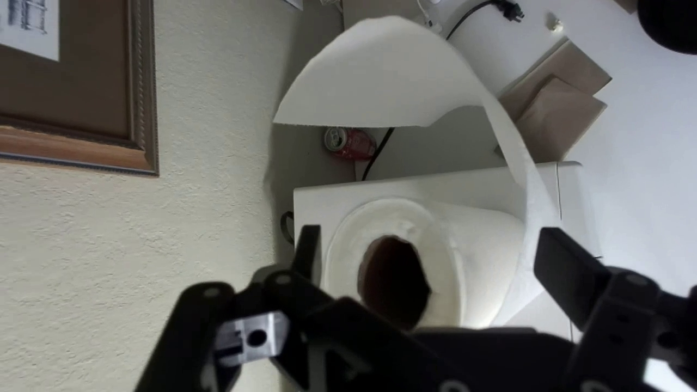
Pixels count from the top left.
Tell me how far it is between the point at (x=565, y=74) and the roll at (x=444, y=272). (in centimeters) Leave out the unit.
Answer: 65.7
distance camera the roll at (x=444, y=272)
(in centimeters) Leave out the unit.
Answer: 19.1
Please estimate how far the point at (x=407, y=135) lies from the point at (x=530, y=39). (in centimeters) Leave out the unit.
Answer: 28.9
Please compute the straight-line distance between the point at (x=548, y=306) and the point at (x=518, y=43). (in centimeters) Leave out the unit.
Answer: 52.9
From this vantage point, how far off is the point at (x=565, y=74)? (in centimeters) Leave out the unit.
Answer: 70.1
